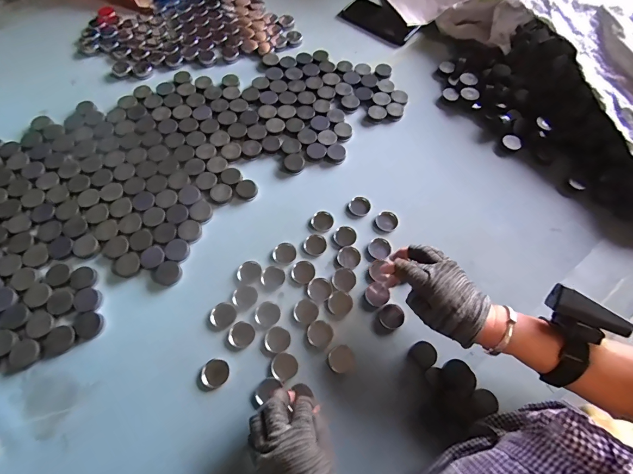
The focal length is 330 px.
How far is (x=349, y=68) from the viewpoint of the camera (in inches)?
26.06

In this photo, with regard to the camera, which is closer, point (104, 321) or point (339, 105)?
point (104, 321)

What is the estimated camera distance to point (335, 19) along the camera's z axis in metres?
0.73

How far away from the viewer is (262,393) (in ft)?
1.35

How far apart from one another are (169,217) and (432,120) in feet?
1.63

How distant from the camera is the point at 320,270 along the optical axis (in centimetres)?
49.7

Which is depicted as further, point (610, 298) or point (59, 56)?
point (59, 56)

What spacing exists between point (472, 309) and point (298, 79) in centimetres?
51.5

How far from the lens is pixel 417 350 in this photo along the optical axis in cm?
44.1

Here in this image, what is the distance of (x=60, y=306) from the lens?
1.476 feet

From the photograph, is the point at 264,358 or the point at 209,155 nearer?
the point at 264,358

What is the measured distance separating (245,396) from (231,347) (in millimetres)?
64

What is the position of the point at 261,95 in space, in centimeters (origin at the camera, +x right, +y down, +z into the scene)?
(-10.2, -26.4, 62.1)

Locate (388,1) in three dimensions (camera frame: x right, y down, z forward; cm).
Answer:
(16.4, -54.2, 76.4)

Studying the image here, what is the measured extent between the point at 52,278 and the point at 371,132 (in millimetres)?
549

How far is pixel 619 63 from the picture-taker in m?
0.55

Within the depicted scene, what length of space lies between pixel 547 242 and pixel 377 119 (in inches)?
13.80

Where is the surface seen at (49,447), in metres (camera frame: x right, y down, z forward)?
(-0.308, 0.242, 0.382)

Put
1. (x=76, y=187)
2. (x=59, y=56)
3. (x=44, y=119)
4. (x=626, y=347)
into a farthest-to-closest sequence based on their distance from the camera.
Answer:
1. (x=59, y=56)
2. (x=44, y=119)
3. (x=76, y=187)
4. (x=626, y=347)

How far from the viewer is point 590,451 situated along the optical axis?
22.2 cm

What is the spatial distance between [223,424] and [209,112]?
0.50m

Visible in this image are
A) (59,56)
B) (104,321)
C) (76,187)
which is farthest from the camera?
(59,56)

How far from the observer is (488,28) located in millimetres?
675
